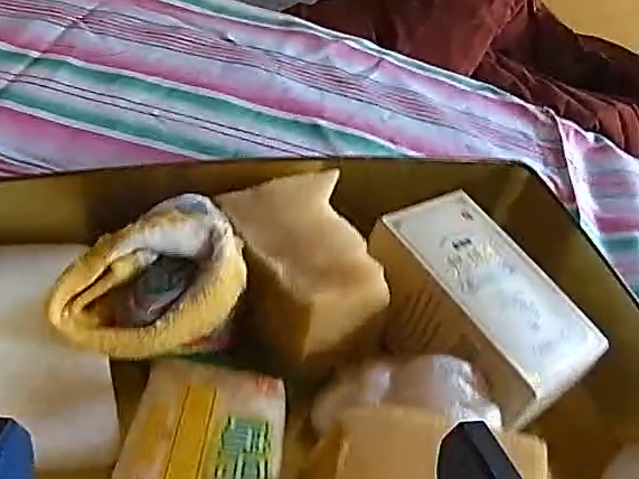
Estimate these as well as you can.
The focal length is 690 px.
In this photo, the way the white soap bar must go, left or right, to reach the yellow knitted sock is right.
The side of the image the yellow knitted sock must move toward to reach the gold tin tray at pixel column 635, row 377 is the right.
Which way the gold tin tray at pixel column 635, row 377 moves to reach the yellow sponge, left or right in the image: left.
the on-screen vertical direction for getting the yellow knitted sock to the gold tin tray at pixel column 635, row 377 is down
